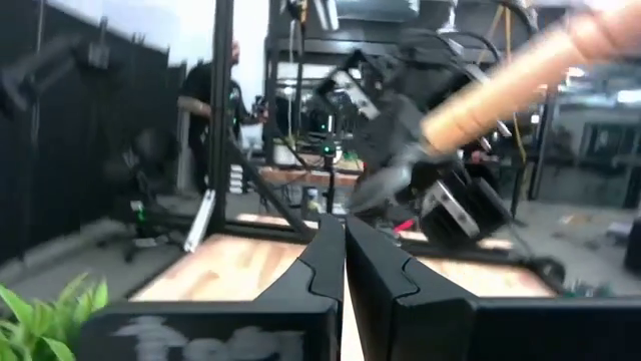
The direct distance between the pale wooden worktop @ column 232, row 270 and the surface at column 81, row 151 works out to 7.8 ft.
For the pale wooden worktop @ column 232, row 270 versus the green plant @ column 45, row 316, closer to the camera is the green plant.
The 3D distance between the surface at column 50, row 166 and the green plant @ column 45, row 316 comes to 8.3 ft.
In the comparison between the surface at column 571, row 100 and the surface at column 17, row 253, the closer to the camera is the surface at column 17, row 253.
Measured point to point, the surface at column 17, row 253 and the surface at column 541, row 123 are 18.4 ft apart.
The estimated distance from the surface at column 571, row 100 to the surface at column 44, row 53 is 18.1 ft.
